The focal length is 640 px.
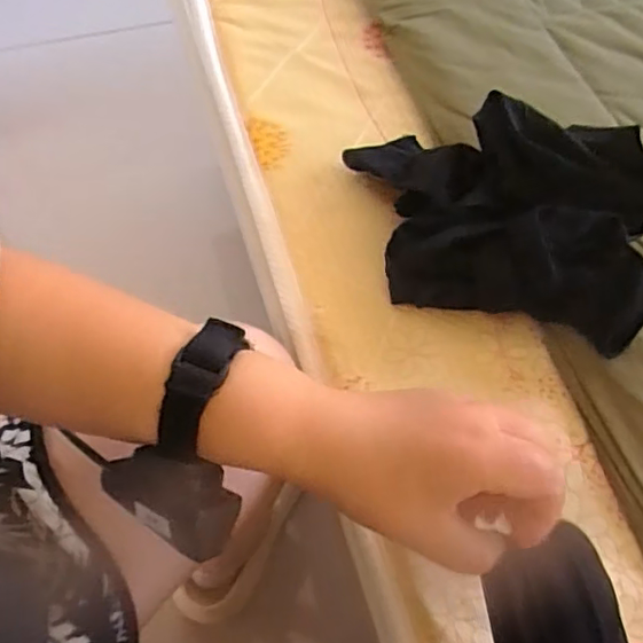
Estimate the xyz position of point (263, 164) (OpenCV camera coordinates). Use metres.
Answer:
(-0.052, -0.140, 0.567)

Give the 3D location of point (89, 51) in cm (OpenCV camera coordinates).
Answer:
(-45.8, -53.7, 126.1)

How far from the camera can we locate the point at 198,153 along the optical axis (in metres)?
1.239

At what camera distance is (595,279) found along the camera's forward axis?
1.425 feet

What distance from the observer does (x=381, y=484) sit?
0.297 metres

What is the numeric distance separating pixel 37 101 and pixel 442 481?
1.207m

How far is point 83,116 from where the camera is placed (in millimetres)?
1221

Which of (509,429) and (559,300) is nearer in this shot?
(509,429)

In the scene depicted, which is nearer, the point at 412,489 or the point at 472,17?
the point at 412,489

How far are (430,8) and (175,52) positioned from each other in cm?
72.3

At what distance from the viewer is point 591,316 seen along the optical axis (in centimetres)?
43.7

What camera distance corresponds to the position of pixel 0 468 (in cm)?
40.7

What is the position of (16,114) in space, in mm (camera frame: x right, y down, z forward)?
(-579, -395, 1216)

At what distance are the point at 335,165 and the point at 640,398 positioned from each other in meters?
0.300

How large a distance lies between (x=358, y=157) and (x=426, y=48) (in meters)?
0.160

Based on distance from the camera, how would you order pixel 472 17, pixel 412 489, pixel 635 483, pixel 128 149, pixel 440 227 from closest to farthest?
pixel 412 489, pixel 635 483, pixel 440 227, pixel 472 17, pixel 128 149

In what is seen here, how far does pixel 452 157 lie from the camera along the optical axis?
0.483 meters

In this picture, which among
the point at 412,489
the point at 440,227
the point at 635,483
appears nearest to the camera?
the point at 412,489

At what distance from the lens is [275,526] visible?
76.3 cm

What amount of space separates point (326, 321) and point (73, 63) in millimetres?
1029

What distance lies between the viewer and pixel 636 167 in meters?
0.456

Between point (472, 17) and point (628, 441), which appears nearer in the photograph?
point (628, 441)

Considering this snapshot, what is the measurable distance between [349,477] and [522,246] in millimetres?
233
